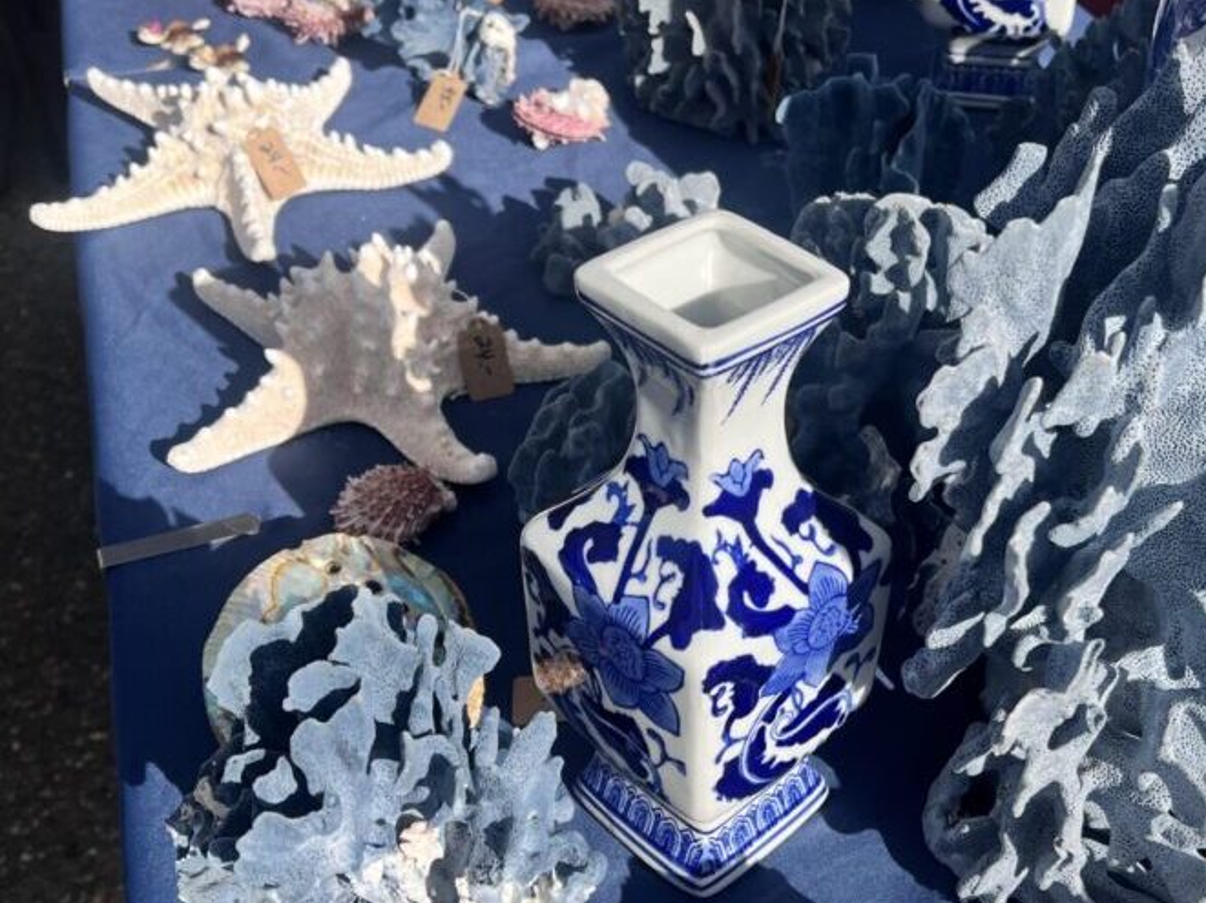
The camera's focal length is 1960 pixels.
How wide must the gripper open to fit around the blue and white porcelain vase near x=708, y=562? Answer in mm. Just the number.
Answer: 137
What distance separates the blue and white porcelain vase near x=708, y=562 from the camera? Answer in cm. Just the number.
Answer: 72.1
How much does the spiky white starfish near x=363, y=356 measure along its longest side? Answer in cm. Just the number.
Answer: 23.3
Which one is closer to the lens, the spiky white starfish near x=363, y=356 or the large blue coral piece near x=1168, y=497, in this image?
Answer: large blue coral piece
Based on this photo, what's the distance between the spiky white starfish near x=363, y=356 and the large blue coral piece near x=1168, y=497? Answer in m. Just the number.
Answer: 0.477
